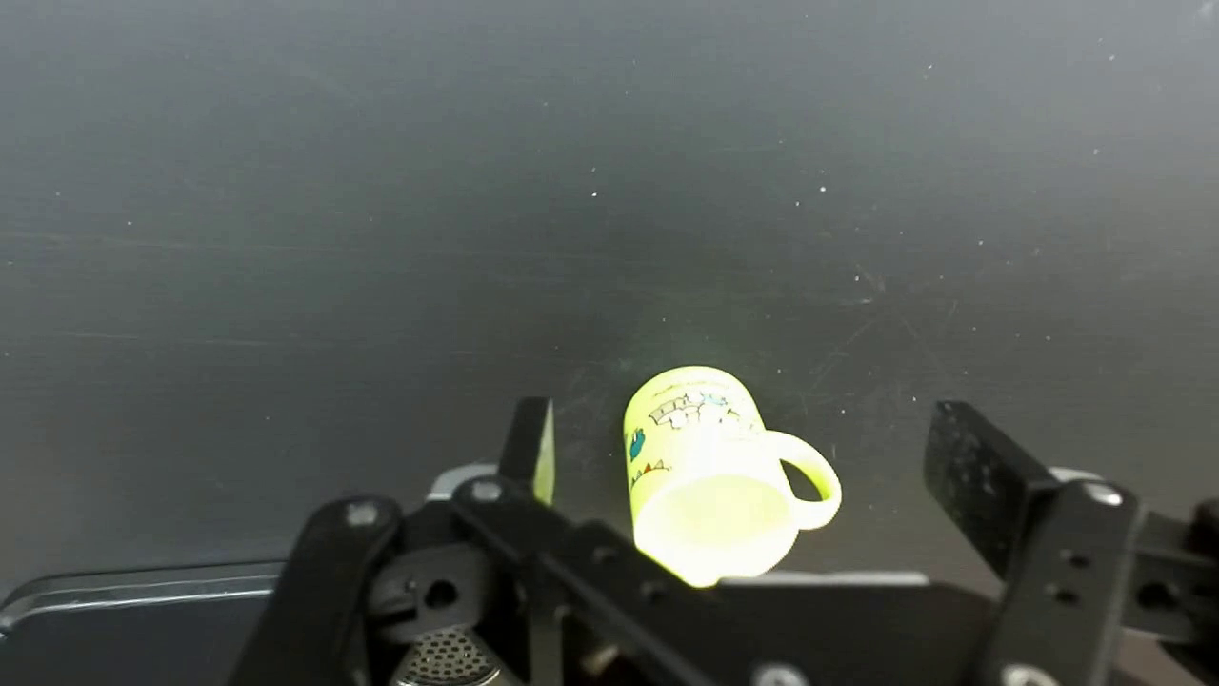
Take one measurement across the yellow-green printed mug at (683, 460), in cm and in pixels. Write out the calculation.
Actual size ~ 12.1 cm
Endpoints: (626, 409), (786, 553)
Size in the image = sqrt((786 - 626)**2 + (553 - 409)**2) = 215 px
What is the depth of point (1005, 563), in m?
0.131
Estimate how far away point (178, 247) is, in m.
0.363
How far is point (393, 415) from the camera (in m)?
0.428
